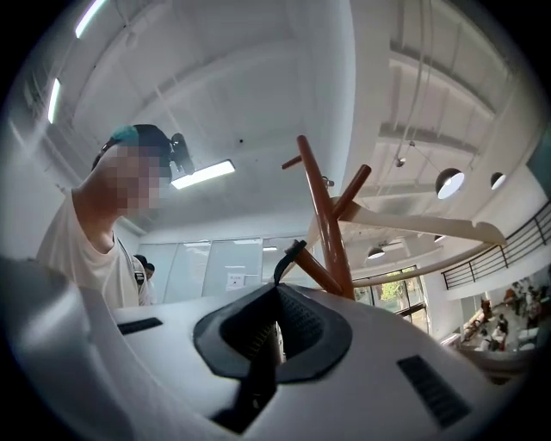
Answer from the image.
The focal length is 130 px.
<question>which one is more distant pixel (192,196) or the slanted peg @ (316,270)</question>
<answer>pixel (192,196)</answer>
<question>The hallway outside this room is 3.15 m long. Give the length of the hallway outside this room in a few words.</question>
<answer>3.15 m</answer>
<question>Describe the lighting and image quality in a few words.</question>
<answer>Bright indoor light, fisheye distortion, slightly soft</answer>
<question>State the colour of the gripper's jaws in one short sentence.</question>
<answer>The gripper's jaws are black.</answer>
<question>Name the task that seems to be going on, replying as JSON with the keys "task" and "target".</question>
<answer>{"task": "hanging a black strap-like item or taking it off", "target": "brown rack with pegs"}</answer>
